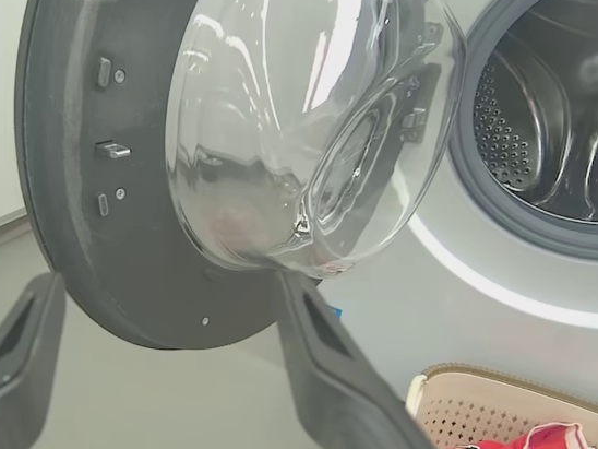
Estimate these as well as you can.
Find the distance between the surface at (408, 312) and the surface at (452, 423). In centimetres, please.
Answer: approx 14.7cm
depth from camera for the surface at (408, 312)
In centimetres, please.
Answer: It's about 70.6cm away.
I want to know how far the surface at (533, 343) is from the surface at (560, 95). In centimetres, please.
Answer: The distance is about 27.6cm.
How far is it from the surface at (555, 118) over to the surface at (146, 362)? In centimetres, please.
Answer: It's about 57.8cm.
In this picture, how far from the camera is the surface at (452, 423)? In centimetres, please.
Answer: Depth: 71.5cm.
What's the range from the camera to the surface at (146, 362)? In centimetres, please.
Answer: 72.7cm.
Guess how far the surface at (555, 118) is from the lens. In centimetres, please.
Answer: The depth is 66.1cm.
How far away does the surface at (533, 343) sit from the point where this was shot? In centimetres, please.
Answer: About 68.3cm.
